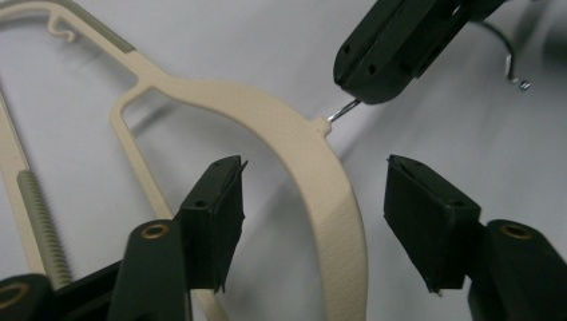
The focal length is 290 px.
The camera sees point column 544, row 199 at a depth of 13.6 centimetres.
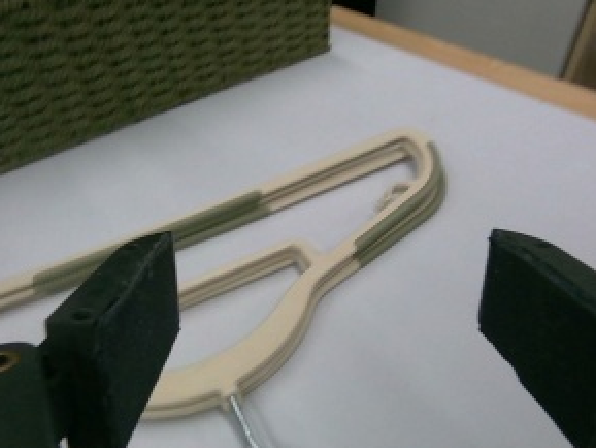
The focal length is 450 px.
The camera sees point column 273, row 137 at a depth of 38.5 centimetres.
